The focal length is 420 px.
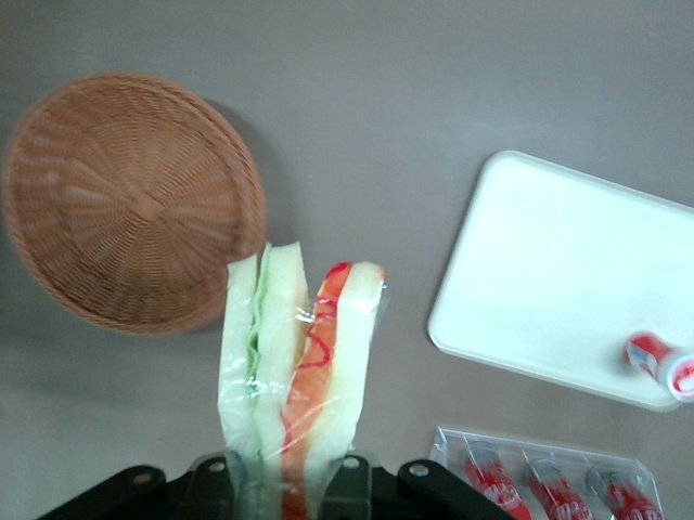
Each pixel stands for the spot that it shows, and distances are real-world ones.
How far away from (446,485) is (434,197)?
0.452 metres

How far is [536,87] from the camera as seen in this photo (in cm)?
50.2

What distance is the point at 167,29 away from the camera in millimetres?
482

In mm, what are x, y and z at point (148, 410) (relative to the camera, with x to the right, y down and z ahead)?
(-276, 198, 572)

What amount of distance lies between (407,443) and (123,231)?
469mm

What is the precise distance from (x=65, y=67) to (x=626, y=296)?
2.462 ft

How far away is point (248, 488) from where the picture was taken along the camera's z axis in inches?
4.44

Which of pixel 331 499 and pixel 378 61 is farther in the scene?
pixel 378 61

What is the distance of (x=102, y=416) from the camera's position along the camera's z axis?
0.573m

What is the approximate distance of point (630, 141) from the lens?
1.694 feet

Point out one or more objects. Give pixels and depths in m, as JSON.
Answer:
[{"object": "sandwich", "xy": [298, 368], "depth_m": 0.119}]

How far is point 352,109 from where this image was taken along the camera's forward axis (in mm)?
503

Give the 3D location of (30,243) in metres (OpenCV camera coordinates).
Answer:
(-0.367, -0.026, 0.480)

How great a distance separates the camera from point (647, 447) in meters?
0.599

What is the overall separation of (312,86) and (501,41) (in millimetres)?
228

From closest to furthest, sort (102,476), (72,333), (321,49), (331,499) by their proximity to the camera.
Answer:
(331,499)
(321,49)
(72,333)
(102,476)

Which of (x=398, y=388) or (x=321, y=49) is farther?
(x=398, y=388)

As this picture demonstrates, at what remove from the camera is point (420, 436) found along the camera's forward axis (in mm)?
587
